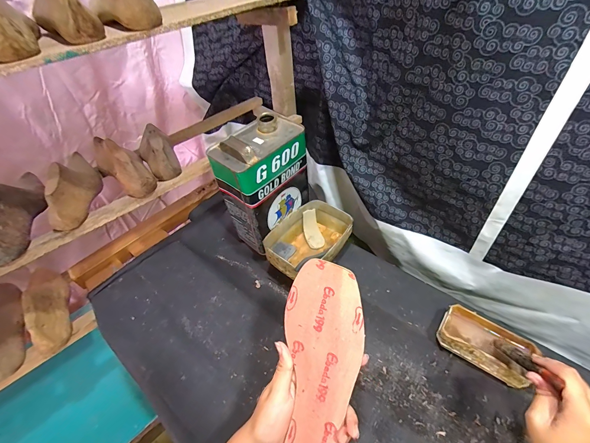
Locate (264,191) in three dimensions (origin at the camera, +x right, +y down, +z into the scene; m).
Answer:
(-0.056, -0.055, 0.510)

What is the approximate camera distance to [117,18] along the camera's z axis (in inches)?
15.83

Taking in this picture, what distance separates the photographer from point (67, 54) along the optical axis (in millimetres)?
347

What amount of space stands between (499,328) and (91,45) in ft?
2.368

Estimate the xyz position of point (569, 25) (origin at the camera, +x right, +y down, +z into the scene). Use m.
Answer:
(0.348, -0.249, 0.353)

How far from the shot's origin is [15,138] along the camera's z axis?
714 millimetres

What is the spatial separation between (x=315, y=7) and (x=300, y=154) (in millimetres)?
287

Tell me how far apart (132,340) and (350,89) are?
0.664 m

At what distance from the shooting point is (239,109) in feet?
2.545

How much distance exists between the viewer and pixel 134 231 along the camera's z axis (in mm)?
684

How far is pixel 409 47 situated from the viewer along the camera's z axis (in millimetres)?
487

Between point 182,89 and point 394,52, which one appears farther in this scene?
point 182,89

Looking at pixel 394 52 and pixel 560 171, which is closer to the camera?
pixel 560 171

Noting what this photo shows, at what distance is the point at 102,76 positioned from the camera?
0.801 m

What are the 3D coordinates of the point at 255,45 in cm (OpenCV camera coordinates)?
(-10.3, -45.4, 71.9)

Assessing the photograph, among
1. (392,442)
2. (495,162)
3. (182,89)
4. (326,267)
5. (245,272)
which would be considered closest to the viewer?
(326,267)

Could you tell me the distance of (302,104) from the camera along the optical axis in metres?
0.749

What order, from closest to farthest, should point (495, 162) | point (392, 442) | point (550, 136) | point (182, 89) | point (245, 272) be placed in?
point (392, 442) → point (550, 136) → point (495, 162) → point (245, 272) → point (182, 89)

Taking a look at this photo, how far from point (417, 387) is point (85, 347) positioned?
0.835 m

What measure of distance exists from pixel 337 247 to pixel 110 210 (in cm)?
42.6

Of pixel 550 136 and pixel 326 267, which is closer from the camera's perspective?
pixel 326 267

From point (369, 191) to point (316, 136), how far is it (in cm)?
21.1

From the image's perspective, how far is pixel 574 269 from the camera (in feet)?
1.728
